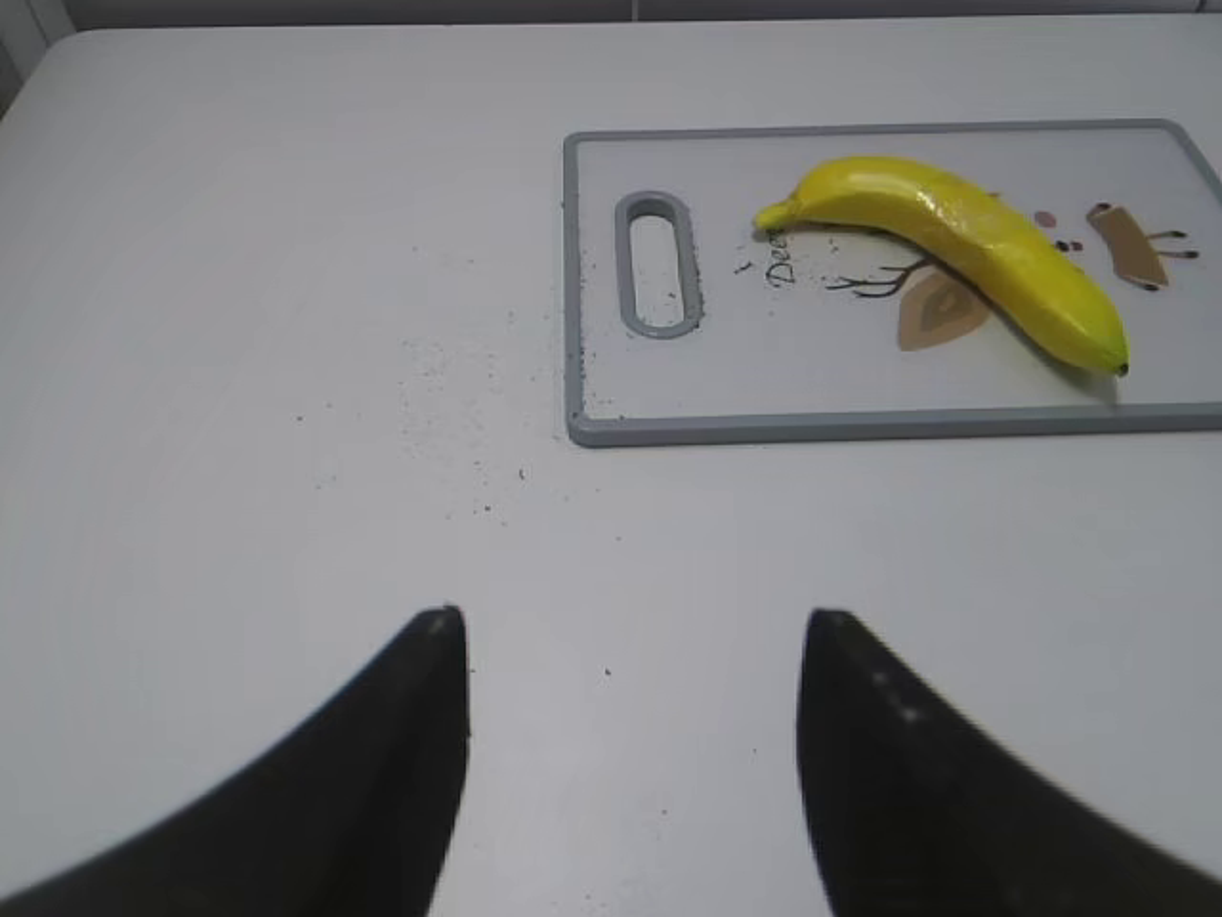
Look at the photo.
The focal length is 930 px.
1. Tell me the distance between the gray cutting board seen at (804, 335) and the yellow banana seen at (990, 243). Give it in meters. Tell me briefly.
About 0.094 meters apart.
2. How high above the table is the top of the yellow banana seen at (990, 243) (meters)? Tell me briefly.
It reaches 0.036 meters.
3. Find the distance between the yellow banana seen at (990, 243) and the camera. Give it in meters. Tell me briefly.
That's 0.437 meters.
